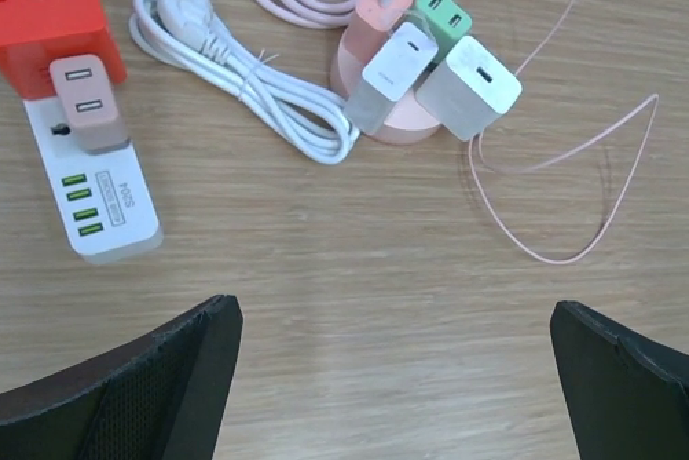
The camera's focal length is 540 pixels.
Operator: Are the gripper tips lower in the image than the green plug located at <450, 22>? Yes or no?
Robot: Yes.
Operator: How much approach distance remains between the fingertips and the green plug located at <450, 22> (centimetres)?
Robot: 27.2 centimetres forward.
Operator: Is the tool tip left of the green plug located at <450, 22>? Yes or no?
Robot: yes
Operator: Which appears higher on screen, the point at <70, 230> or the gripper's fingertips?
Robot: The point at <70, 230>.
